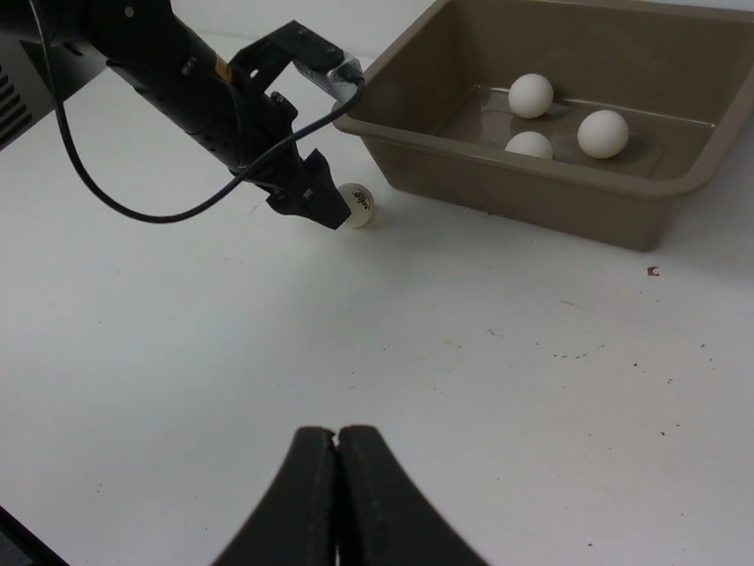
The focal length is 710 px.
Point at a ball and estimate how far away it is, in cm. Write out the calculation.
Pixel: (602, 134)
Edge pixels: (586, 117), (620, 151)
Size in pixels = √((620 - 586)² + (151 - 117)²) = 48 px
True size ≈ 3.9 cm
Depth = focal length × true size / size in pixels = 710 × 3.9 / 48 = 57.7 cm
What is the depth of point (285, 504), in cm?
8.9
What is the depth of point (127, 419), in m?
0.566
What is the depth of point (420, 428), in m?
0.494
